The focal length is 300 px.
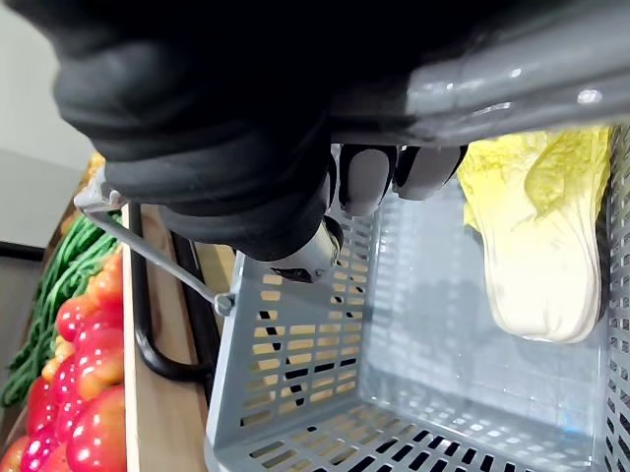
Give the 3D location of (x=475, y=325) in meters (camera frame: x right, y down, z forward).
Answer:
(0.161, 0.076, 0.282)

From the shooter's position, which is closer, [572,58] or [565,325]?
[572,58]

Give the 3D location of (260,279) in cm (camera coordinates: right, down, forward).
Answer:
(-3.9, 2.8, 25.2)

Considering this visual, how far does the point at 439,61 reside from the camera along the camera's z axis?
0.060 m

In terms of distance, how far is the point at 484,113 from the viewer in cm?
6.1

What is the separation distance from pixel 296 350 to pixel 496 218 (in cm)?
20.3

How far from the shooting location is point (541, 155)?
207 mm

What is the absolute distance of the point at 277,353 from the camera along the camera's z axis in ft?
0.856

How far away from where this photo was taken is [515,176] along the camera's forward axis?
0.721 feet

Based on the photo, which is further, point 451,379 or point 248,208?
point 451,379

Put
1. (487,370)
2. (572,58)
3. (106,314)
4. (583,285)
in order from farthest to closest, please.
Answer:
1. (106,314)
2. (487,370)
3. (583,285)
4. (572,58)

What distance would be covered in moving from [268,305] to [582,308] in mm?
227

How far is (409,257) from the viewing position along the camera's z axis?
0.334m

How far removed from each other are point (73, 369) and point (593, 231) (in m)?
0.525

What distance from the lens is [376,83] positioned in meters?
0.065

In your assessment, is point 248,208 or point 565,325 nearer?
point 248,208

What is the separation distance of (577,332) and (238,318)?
24.4 centimetres

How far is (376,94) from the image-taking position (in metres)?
0.067

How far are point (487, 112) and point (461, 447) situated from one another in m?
0.278

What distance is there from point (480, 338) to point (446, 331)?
0.101ft

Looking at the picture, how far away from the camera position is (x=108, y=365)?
0.344 meters

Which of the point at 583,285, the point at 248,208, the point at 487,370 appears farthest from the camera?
the point at 487,370

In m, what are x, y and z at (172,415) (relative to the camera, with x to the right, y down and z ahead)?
(-0.133, 0.168, 0.294)
